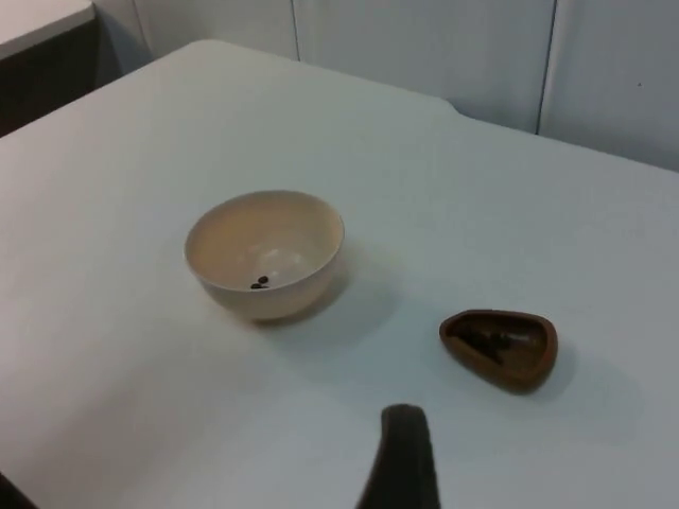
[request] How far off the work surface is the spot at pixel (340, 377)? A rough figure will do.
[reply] 0 centimeters.
